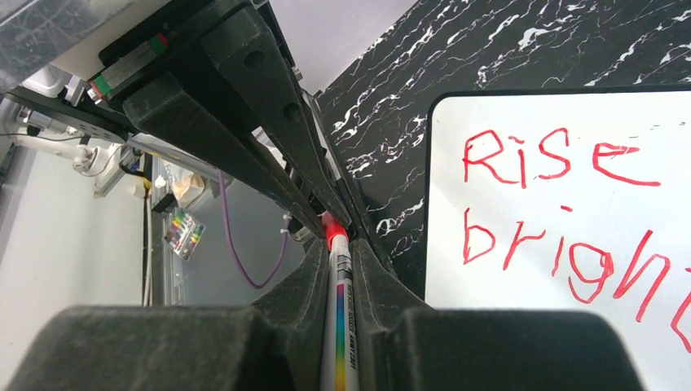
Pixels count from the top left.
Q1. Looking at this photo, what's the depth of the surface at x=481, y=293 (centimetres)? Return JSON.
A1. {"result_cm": 35.8}

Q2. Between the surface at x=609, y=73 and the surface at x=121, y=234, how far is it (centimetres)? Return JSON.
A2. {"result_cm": 293.4}

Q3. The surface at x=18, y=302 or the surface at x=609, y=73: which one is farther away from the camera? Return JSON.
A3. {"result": "surface at x=18, y=302"}

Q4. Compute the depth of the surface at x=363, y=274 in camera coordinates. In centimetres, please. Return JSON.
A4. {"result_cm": 10.2}

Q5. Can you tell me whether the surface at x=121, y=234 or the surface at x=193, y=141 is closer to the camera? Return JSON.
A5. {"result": "surface at x=193, y=141"}

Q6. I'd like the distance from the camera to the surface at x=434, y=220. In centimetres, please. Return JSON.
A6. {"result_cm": 37.5}

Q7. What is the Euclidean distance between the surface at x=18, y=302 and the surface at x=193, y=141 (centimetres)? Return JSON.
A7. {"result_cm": 249.0}

